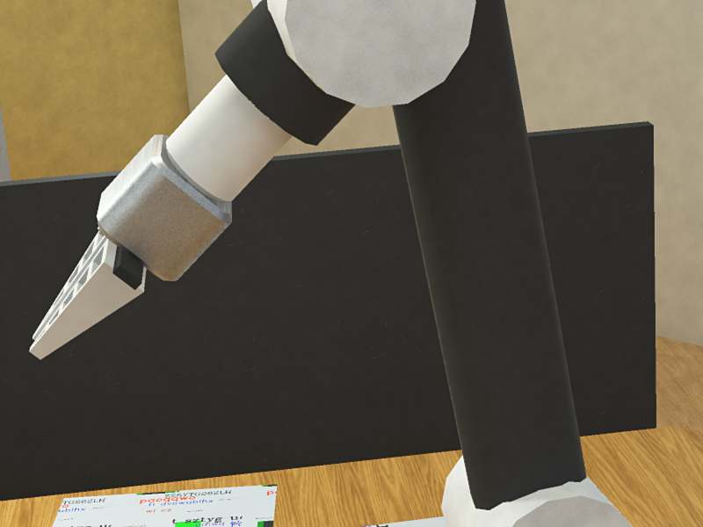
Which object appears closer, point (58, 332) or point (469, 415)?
point (58, 332)

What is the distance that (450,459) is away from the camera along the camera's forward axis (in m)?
1.467

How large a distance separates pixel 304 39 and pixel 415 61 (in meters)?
0.057

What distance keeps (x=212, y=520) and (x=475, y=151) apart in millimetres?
669

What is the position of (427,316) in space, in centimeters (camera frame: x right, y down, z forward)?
(8.2, 5.8, 159.7)

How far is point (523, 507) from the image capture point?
876mm

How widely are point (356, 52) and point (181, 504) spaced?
79.1 cm

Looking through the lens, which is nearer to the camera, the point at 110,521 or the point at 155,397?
the point at 110,521

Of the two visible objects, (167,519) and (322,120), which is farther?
(167,519)

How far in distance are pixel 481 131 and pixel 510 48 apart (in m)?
0.052

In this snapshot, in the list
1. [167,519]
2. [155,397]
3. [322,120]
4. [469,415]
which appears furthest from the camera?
[155,397]

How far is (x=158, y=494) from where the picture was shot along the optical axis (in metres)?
1.437

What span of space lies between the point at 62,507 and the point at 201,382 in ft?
0.750

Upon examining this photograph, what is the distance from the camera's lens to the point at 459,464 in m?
0.962

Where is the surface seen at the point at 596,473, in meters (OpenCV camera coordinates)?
(0.235, 0.202, 1.414)

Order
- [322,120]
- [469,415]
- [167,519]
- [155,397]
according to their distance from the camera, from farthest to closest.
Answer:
1. [155,397]
2. [167,519]
3. [469,415]
4. [322,120]

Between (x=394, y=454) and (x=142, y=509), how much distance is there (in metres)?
0.340

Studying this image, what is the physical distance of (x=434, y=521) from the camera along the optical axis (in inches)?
47.99

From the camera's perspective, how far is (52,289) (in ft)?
5.059

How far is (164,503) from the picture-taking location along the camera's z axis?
141.8 cm

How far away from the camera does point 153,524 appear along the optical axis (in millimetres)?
1377

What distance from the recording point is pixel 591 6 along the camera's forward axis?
4.033 meters

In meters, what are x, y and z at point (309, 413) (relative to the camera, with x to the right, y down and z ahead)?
(-0.046, 0.164, 1.614)
